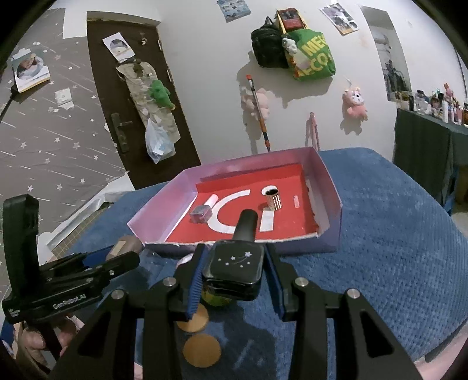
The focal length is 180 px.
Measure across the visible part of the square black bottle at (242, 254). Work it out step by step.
Actual span: about 3.2 cm
Endpoints: (210, 250), (263, 257)
Span in pixels = sqrt((263 - 210)^2 + (257 - 250)^2) = 53 px
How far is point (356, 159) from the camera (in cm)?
37.8
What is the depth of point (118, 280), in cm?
25.1
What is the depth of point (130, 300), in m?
0.063
